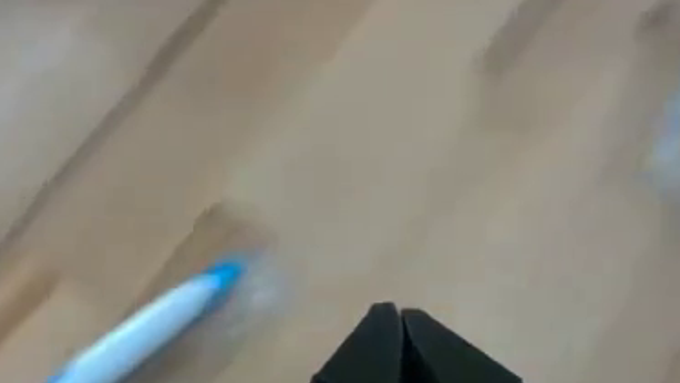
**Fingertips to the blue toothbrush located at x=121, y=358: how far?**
11.0 centimeters

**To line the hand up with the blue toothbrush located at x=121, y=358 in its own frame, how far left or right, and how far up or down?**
7.9 centimeters to the left, 4.5 centimeters down

